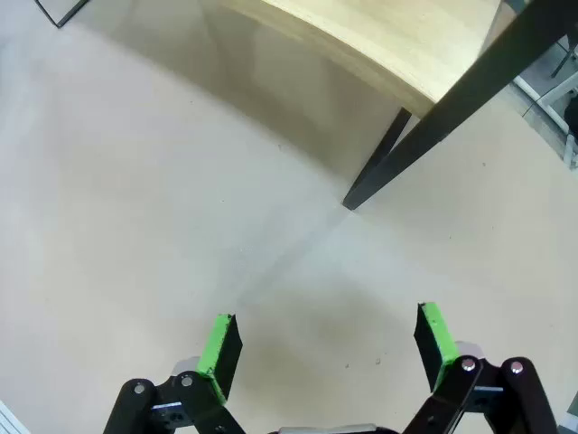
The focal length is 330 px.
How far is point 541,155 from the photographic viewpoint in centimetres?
29.8

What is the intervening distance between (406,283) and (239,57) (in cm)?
26.8

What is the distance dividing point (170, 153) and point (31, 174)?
16.4cm

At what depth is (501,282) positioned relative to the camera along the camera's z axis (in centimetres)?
27.3

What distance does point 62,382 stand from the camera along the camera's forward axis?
0.241 m

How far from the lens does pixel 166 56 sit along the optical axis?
0.979 feet

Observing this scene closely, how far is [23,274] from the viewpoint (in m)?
0.255

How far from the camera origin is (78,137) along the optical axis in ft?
0.923

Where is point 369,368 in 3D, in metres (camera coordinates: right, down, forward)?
(0.075, 0.121, 0.259)

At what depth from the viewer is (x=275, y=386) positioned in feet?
0.835

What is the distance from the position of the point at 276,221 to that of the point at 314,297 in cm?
7.1

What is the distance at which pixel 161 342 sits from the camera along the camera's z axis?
25.3cm

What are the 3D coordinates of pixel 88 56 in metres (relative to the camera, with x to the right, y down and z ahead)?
(-0.225, -0.197, 0.298)

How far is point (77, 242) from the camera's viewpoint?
263 mm

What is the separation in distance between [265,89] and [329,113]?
6.5cm

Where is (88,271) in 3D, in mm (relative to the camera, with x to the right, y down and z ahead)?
(-174, 40, 259)

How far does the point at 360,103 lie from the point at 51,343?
37.7 cm

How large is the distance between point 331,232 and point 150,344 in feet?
0.597
